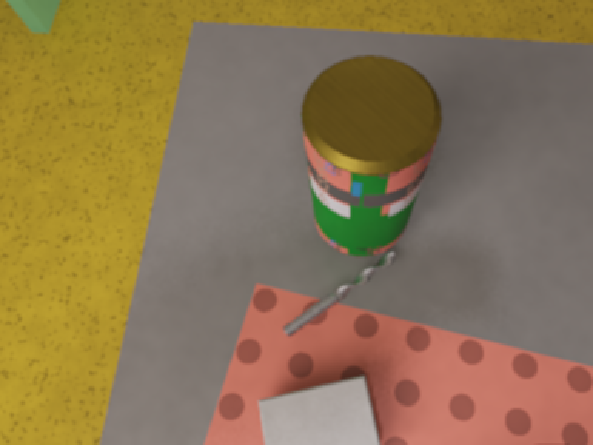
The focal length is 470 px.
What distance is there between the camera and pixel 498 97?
35.9cm

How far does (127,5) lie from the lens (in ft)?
4.814

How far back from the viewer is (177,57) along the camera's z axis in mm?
1378

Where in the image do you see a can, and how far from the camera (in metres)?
(367,150), 0.210 metres

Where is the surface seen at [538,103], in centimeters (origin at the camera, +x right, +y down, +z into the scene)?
(18.8, -9.1, 35.4)

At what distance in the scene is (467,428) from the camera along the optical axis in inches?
10.59

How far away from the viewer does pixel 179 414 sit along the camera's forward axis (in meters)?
0.289

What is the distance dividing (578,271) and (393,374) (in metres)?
0.145

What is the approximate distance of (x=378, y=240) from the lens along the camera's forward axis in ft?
0.950

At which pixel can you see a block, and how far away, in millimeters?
(319, 430), 248 millimeters

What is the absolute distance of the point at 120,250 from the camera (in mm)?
1164

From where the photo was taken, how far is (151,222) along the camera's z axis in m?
0.342

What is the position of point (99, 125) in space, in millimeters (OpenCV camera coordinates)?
(-508, -249, 1309)
